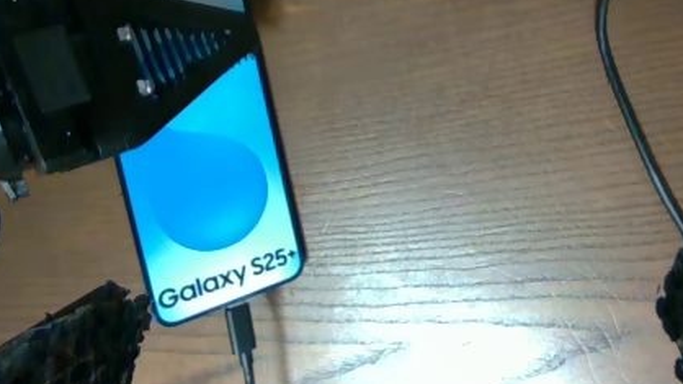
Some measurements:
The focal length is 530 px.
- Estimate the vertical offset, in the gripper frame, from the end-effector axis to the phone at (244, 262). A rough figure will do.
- 11 centimeters down
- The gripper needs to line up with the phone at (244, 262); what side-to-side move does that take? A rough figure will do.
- 7 centimeters to the left
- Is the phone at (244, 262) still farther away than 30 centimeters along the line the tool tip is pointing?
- No
